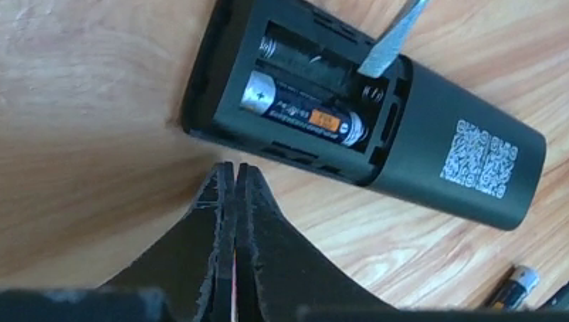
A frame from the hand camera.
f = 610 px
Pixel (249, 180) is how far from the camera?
13.0 centimeters
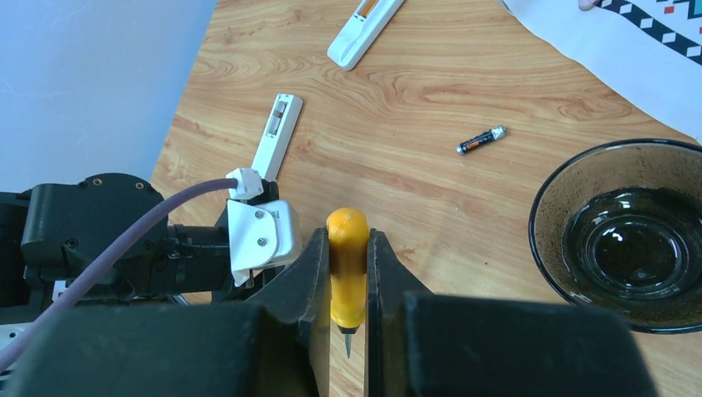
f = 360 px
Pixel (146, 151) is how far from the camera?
74.0 centimeters
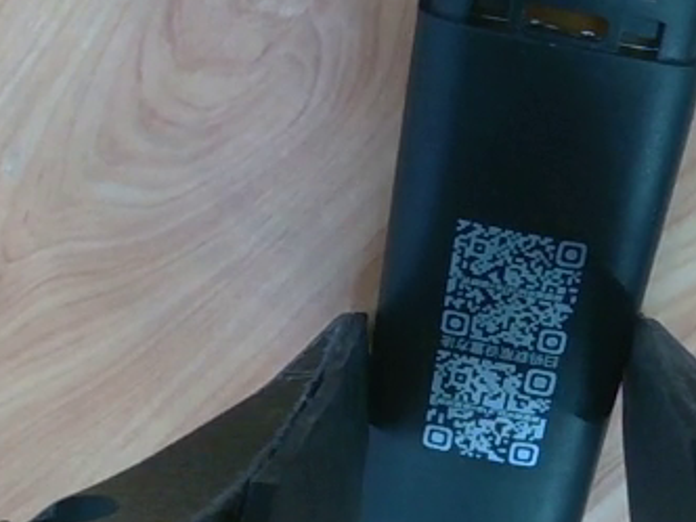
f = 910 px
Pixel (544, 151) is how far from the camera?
11.9 centimeters
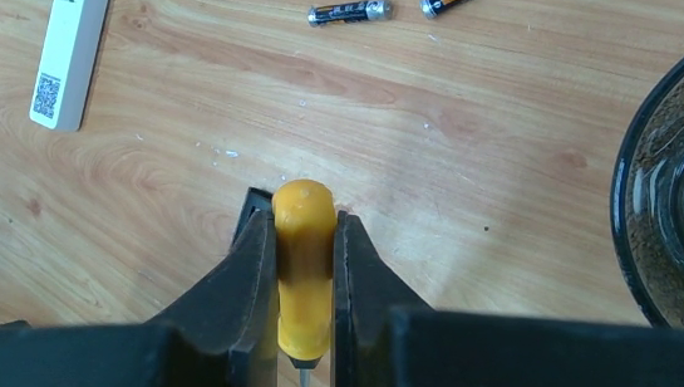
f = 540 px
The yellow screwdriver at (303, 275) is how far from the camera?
13.3 centimeters
